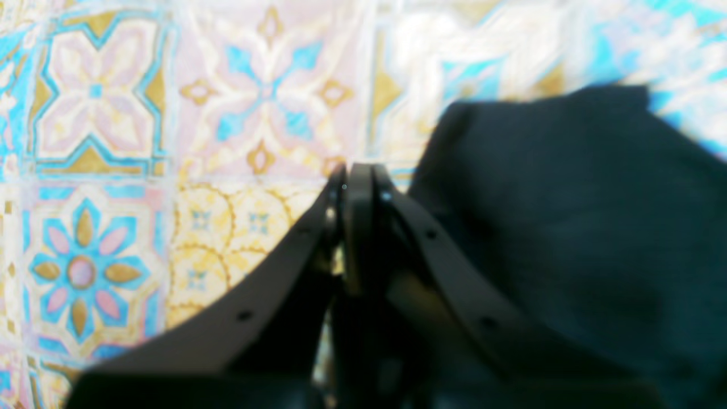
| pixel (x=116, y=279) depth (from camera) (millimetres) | 148 |
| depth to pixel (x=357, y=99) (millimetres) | 139 |
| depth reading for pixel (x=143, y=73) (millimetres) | 146 |
